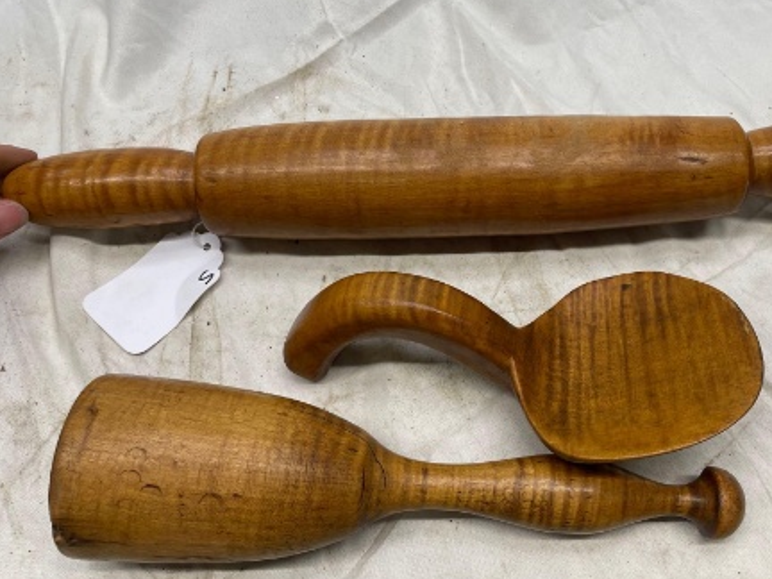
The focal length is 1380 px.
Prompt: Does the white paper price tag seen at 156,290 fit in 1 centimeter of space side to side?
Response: No.

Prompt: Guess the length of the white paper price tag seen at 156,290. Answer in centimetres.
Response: 6.9 centimeters.

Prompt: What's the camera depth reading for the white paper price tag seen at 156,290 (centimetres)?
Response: 65.7 centimeters.

